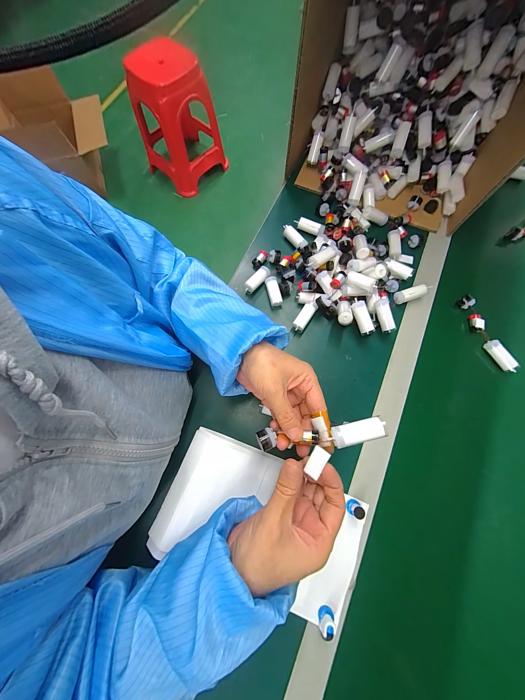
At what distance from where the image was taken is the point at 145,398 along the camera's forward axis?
0.848 feet

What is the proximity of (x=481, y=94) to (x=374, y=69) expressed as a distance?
0.603 feet

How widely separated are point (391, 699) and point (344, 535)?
1010 mm

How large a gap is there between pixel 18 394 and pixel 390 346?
43.4 centimetres

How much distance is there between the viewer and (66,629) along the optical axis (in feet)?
0.719

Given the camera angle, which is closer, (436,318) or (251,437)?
(251,437)

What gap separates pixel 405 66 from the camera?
16.10 inches

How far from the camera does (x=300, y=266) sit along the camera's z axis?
0.426 m

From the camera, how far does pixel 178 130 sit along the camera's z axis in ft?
3.637

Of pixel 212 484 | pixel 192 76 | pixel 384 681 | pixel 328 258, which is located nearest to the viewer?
pixel 212 484

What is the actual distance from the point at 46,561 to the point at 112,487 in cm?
5.8

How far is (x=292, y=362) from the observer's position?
270mm

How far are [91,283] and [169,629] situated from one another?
0.292 metres

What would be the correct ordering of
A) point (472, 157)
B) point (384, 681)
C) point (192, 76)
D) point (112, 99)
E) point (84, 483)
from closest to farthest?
1. point (84, 483)
2. point (472, 157)
3. point (384, 681)
4. point (192, 76)
5. point (112, 99)

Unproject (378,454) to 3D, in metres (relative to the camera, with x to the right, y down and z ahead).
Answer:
(0.170, 0.154, 0.359)

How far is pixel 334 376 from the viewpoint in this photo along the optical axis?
39.3 centimetres

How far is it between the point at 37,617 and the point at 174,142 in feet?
5.103

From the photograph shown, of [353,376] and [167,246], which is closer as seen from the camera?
[167,246]

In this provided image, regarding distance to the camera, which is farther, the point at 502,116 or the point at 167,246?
the point at 502,116

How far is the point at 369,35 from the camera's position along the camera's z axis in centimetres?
40.6

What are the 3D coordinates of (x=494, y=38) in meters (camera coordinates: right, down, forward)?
(0.343, -0.461, 0.361)

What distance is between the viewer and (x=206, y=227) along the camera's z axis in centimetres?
140.5

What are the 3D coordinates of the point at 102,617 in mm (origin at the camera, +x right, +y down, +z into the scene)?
(-156, 261, 238)
